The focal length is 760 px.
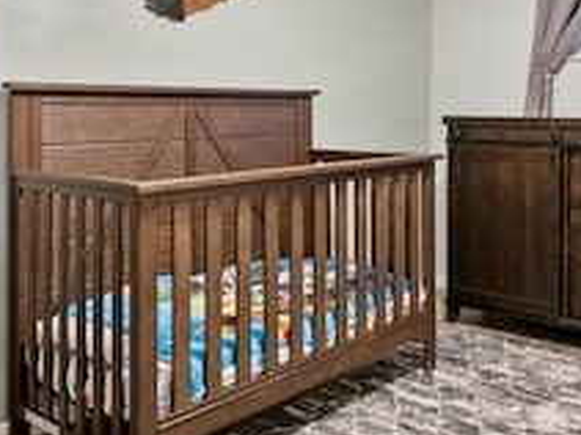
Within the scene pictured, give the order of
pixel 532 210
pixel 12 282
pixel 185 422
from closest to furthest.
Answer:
1. pixel 185 422
2. pixel 12 282
3. pixel 532 210

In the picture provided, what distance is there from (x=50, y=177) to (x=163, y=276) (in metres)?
0.61

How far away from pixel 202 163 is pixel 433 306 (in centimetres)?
111

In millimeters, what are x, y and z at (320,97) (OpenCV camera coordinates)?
(171, -611, 3819)

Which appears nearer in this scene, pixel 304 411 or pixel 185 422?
pixel 185 422

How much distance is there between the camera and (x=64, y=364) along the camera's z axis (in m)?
2.48

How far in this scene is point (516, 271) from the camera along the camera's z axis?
11.3ft

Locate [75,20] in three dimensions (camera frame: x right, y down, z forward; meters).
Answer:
(-0.74, -0.71, 2.80)

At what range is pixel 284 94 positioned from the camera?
346 cm

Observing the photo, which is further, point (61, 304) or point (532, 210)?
point (532, 210)

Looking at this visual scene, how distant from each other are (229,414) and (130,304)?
1.60 feet

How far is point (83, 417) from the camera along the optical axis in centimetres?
241

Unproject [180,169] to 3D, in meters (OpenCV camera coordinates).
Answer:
(-0.41, -0.20, 3.09)

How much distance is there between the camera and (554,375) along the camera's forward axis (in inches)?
118

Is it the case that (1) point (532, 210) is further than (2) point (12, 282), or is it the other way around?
(1) point (532, 210)

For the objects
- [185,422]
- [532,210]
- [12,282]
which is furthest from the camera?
[532,210]

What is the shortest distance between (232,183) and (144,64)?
96cm

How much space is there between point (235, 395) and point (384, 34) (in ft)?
7.96

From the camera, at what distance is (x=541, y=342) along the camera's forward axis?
11.2 ft

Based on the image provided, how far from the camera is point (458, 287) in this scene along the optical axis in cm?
369

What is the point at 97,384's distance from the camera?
2302mm

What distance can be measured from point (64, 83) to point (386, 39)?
1989mm

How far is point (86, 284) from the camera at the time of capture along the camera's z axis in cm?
239
